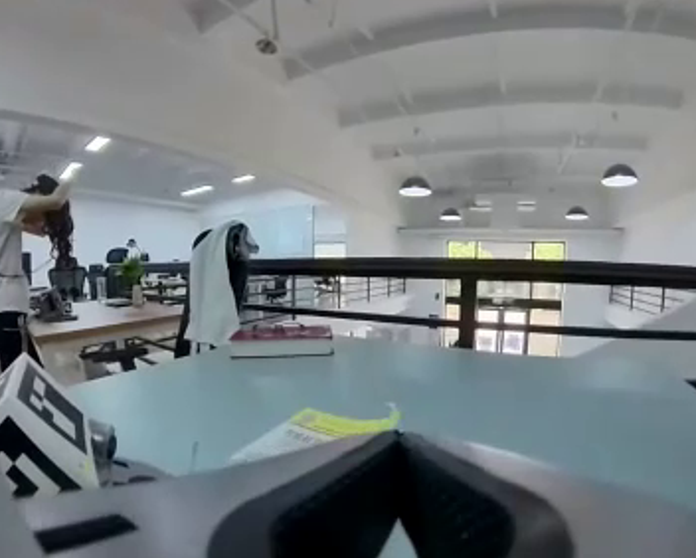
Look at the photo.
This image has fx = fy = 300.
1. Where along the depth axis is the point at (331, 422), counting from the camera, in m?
0.45m.
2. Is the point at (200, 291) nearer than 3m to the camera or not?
Yes.
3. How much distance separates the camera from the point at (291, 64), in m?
3.69m.
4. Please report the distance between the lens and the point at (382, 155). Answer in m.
6.11m.
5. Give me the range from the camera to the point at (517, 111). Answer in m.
3.99m.
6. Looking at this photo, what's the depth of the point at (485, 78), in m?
3.55m.
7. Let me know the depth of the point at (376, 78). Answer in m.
3.95m.
